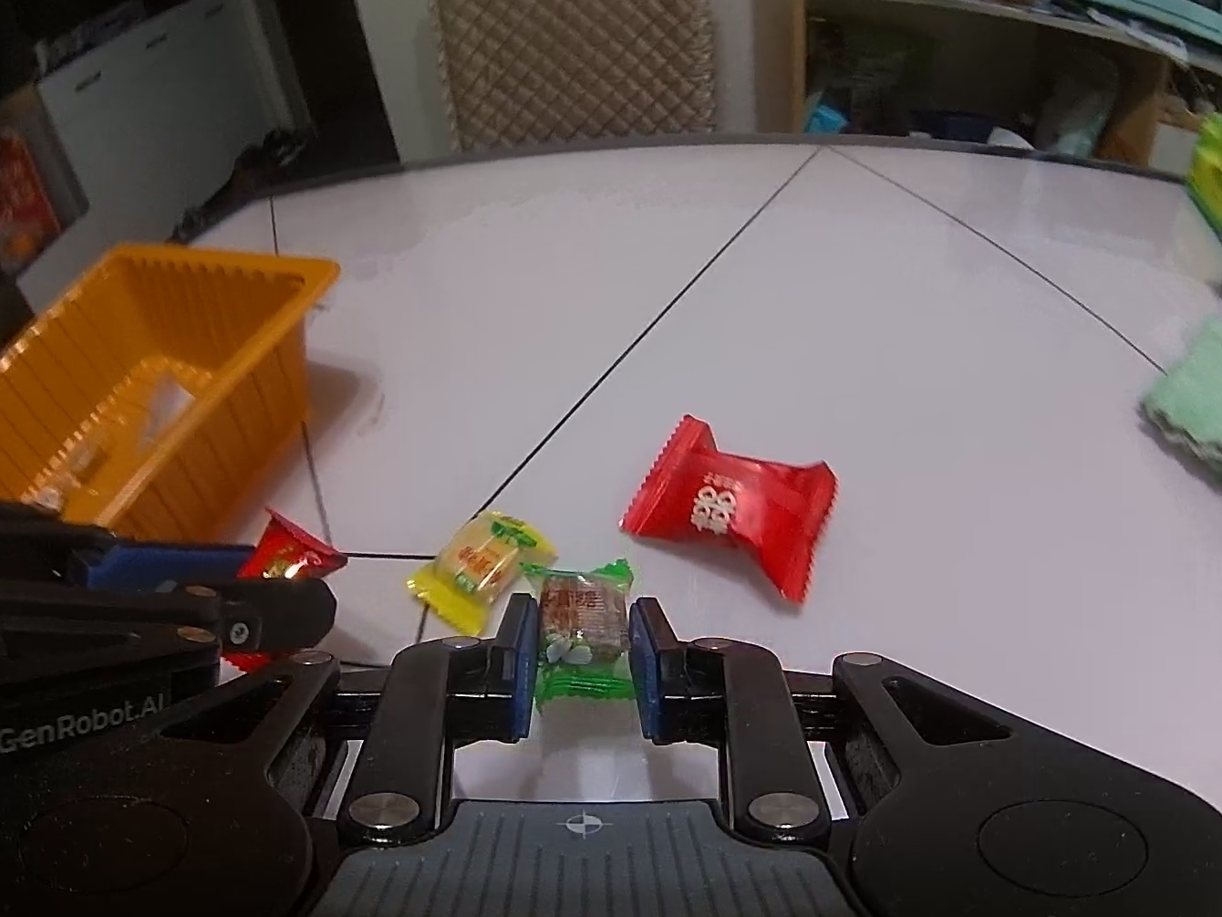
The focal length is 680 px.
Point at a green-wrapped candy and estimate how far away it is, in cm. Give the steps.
Location: (583, 622)
Endpoints: (584, 572), (584, 699)
Apparent size = 699 − 572 = 127 px
Real size ≈ 2.7 cm
Depth = focal length × real size ÷ apparent size = 680 × 2.7 ÷ 127 = 14.5 cm
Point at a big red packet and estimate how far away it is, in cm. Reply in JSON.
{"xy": [731, 508], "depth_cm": 21.0}
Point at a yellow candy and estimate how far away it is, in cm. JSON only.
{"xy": [481, 563], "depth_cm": 22.3}
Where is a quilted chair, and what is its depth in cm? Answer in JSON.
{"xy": [576, 11], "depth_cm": 87.5}
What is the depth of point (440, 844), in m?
0.053
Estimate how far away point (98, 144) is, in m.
1.667
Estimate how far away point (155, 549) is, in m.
0.151
